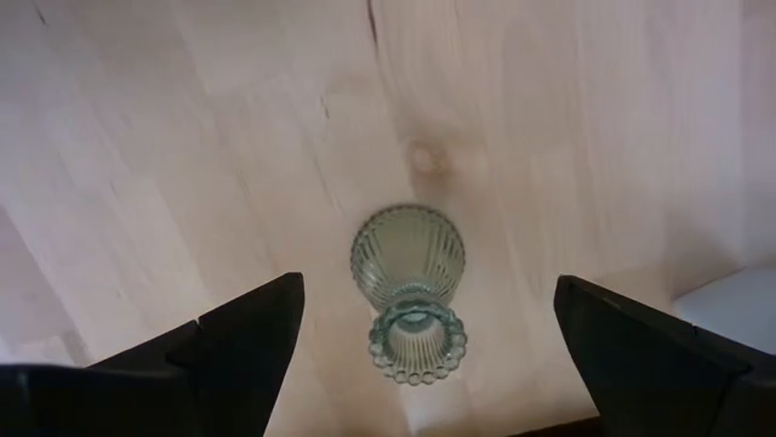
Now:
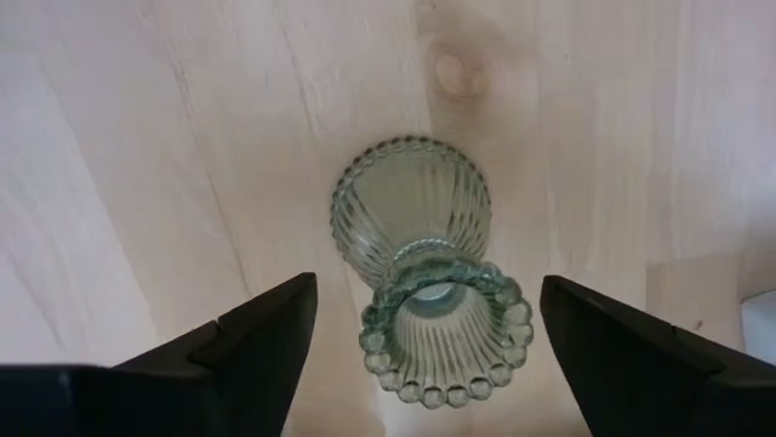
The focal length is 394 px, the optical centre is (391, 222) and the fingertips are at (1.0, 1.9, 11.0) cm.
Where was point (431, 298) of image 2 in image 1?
[414, 320]
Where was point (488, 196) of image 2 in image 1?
[460, 241]
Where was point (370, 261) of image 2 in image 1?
[375, 291]
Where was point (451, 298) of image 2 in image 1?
[426, 321]
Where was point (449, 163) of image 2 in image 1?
[428, 222]
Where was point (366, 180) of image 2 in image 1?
[372, 238]
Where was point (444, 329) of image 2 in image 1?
[423, 339]
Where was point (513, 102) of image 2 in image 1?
[470, 175]
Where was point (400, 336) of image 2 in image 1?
[393, 345]
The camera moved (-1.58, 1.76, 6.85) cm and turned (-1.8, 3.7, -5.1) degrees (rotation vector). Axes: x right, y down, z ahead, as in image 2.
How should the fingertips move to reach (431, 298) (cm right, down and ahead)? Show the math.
In image 1: (414, 320)
Lens distortion: small
Corrected for the turn = (414, 320) rotated by (1.8, -3.7, 5.1) degrees = (380, 307)
Parallax in x = 380 - 431 = -51 px
Pixels from centre = 380 - 391 = -11 px
Depth = (focal length · move right - pixels from centre · move ahead) / parallax = (394 · (-1.58) - (-11) · 6.85) / (-51) = (-622.52 - (-75.35)) / (-51) = -547.17 / (-51) = 10.7 cm
Right of the camera = (x - centre x) · depth / focal length = (431 - 391) · 10.7 / 394 = 1.1 cm
Down from the camera = (y - centre y) · depth / focal length = (298 - 222) · 10.7 / 394 = 2.1 cm
Offset = (right, down, depth) - fingertips = (1.1, 2.1, 10.7) - (1.0, 1.9, 11.0) = (0.1, 0.2, -0.3) cm
Between the fingers? yes
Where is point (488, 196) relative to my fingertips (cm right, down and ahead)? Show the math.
In image 1: (460, 241)
Lens distortion: small
Corrected for the turn = (460, 241) rotated by (1.8, -3.7, 5.1) degrees = (433, 233)
Parallax in x = 433 - 488 = -55 px
Pixels from centre = 433 - 391 = 42 px
Depth = (focal length · move right - pixels from centre · move ahead) / parallax = (394 · (-1.58) - 42 · 6.85) / (-55) = (-622.52 - 287.7) / (-55) = -910.22 / (-55) = 16.5 cm
Right of the camera = (x - centre x) · depth / focal length = (488 - 391) · 16.5 / 394 = 4.1 cm
Down from the camera = (y - centre y) · depth / focal length = (196 - 222) · 16.5 / 394 = -1.1 cm
Offset = (right, down, depth) - fingertips = (4.1, -1.1, 16.5) - (1.0, 1.9, 11.0) = (3.1, -3.0, 5.5) cm
Between the fingers? no
